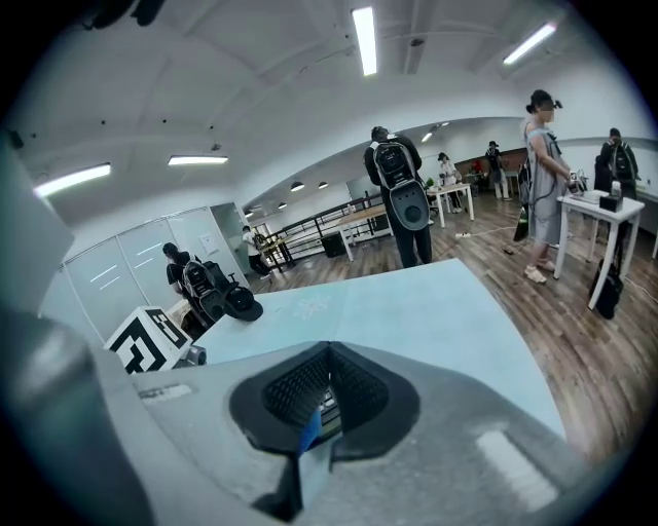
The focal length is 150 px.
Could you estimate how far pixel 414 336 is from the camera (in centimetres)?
31.2

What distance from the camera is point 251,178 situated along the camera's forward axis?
11.490ft

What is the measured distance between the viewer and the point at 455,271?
0.437 metres

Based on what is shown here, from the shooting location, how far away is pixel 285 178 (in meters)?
3.383

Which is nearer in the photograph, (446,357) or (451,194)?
(446,357)

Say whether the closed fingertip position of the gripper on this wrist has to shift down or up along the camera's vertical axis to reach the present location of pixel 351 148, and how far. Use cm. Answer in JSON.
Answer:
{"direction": "up", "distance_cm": 256.3}

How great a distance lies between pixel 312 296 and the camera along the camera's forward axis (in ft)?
2.170

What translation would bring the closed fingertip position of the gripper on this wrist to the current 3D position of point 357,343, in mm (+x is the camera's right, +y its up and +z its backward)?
(68, -142, -254)

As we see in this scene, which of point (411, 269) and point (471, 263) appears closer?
point (411, 269)

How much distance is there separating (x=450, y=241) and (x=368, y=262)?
1359 mm

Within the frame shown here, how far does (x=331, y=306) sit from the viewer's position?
54.6 cm

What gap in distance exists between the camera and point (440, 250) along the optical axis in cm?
199.1

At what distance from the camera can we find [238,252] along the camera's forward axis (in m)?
4.095

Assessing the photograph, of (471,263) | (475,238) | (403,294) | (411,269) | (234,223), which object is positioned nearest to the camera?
(403,294)

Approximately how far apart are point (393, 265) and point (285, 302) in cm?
178.3

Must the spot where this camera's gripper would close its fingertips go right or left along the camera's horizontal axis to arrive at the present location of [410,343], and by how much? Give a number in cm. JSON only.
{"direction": "right", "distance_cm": 17.9}

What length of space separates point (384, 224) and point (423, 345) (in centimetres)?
365.0

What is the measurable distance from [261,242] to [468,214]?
5.061m

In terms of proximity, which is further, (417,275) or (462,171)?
(462,171)

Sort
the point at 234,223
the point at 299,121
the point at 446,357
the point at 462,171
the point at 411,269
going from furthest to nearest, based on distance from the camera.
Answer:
1. the point at 462,171
2. the point at 234,223
3. the point at 299,121
4. the point at 411,269
5. the point at 446,357

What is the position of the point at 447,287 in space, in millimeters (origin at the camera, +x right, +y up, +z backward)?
(341, -65, -398)

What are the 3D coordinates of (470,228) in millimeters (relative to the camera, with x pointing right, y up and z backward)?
(2447, 655, -2191)

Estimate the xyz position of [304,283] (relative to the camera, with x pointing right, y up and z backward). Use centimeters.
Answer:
(-48.8, -31.2, -268.8)

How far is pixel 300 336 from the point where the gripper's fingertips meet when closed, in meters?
0.400

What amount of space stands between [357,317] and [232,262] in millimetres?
4033

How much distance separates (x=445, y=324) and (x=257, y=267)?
4.144 m

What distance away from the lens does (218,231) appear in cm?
324.1
